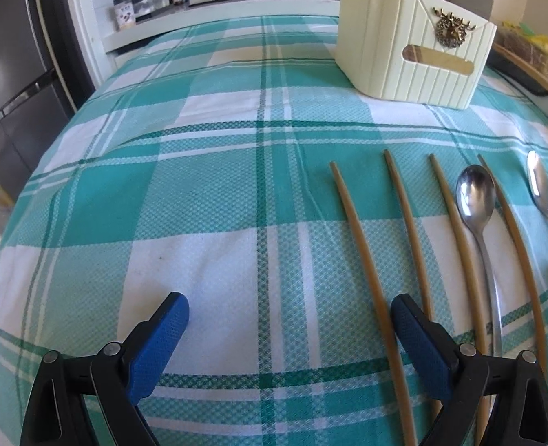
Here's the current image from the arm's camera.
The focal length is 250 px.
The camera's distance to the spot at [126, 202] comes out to six inches.
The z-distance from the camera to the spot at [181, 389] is four inches.
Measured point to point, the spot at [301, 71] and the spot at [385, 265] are ten inches apart.
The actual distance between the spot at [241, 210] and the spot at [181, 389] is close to four inches.
